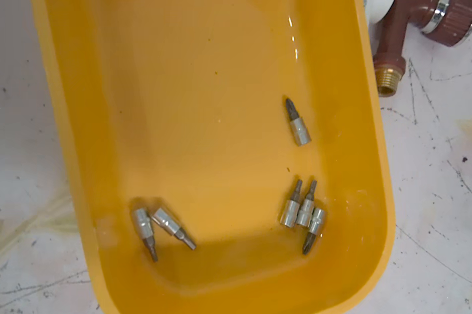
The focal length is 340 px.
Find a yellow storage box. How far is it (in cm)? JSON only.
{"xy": [382, 206], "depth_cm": 19.9}
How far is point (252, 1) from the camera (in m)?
0.24
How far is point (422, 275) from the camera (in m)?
0.28
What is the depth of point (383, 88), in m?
0.25
